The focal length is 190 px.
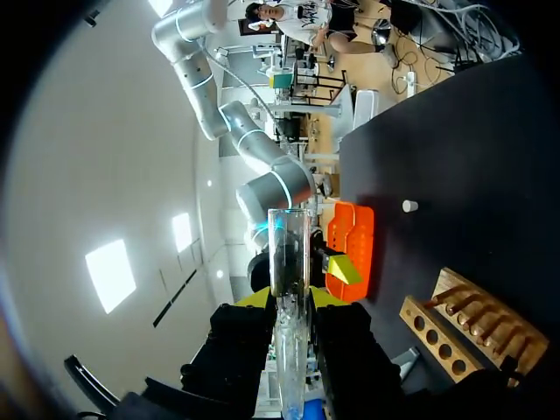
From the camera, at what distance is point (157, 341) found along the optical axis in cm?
150.9

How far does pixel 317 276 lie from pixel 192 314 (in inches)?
137.52

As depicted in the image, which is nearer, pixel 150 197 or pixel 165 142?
pixel 150 197

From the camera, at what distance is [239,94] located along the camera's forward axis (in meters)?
4.75

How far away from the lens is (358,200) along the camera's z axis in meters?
0.54

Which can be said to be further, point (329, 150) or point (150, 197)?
point (329, 150)

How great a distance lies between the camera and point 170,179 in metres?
2.49

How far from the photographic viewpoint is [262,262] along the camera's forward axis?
0.26 meters

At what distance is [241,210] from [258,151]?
4.89 meters

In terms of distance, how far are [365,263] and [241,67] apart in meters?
6.65

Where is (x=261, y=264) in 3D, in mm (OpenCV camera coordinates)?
(-40, 66, 261)

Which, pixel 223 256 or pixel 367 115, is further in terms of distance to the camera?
pixel 223 256

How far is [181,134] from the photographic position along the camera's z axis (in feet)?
8.96

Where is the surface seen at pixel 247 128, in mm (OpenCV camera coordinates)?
(-124, -268, 490)

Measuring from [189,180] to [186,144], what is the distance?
0.72 metres

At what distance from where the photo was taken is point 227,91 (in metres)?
4.71

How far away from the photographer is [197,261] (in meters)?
3.43

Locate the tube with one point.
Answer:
(289,263)
